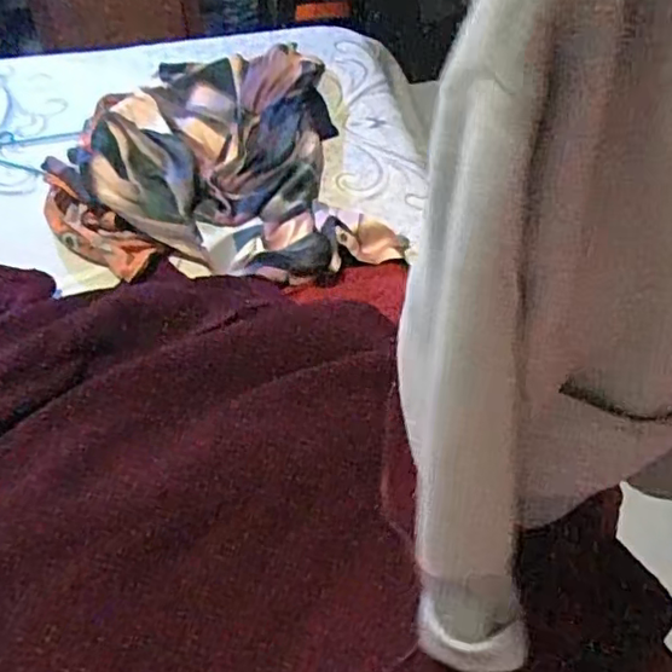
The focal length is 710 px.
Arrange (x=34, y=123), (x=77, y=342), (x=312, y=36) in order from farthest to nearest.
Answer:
1. (x=312, y=36)
2. (x=34, y=123)
3. (x=77, y=342)

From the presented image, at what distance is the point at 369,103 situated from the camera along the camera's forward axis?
115.5 centimetres

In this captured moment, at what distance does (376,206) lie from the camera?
1012mm

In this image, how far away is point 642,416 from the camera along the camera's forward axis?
0.381 m

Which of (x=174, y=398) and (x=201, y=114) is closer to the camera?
(x=174, y=398)

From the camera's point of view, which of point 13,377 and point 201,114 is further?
point 201,114

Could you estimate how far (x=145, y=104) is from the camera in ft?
3.441

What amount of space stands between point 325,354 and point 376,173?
0.443 metres

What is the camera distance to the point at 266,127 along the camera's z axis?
103.5 cm

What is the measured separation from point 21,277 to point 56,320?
5.15 inches

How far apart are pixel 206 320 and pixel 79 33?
1291 millimetres

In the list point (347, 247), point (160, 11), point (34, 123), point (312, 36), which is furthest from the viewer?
point (160, 11)

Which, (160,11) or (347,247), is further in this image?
(160,11)

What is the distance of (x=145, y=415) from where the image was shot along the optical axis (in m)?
0.680

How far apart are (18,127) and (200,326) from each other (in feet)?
1.933

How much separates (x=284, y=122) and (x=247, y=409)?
1.726 ft

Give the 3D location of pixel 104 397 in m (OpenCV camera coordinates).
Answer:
(-0.224, 0.059, 0.691)

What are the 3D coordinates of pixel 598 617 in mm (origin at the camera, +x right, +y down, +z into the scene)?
(235, 251, 637)

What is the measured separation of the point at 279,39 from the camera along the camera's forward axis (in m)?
1.227

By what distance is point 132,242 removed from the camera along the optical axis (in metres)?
0.924

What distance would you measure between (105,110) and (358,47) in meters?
0.471

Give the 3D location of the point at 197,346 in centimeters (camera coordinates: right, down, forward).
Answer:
(-13.9, 1.0, 71.7)

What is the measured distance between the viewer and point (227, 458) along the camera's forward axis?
655mm
